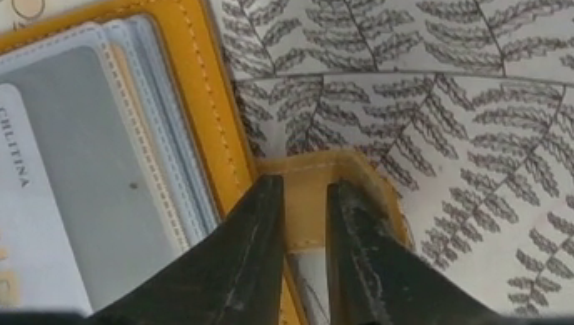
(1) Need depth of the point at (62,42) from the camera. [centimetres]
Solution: 15.0 cm
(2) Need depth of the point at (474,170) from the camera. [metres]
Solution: 0.145 m
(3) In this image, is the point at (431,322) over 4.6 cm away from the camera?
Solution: yes
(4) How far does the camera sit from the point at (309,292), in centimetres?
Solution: 16.4 cm
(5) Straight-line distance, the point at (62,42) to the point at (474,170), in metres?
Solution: 0.089 m
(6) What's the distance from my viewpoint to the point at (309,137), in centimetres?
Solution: 15.2 cm
